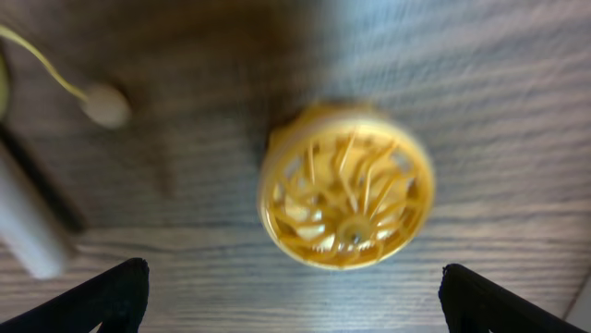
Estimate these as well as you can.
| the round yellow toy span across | 50 mm. |
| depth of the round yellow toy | 85 mm. |
